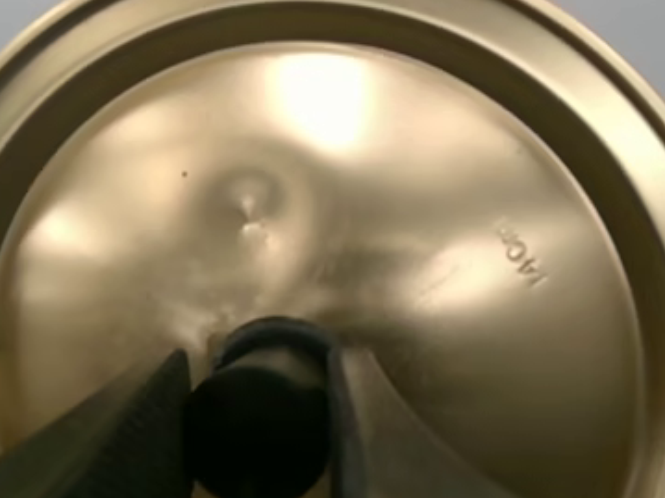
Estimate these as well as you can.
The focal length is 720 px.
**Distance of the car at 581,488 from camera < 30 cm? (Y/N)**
can't see any car

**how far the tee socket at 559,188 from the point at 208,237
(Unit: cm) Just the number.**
not in this picture

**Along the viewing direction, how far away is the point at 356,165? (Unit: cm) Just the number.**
15.0

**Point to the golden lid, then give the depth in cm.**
475,221, 14.9 cm

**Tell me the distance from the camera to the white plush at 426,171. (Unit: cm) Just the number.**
not in this picture

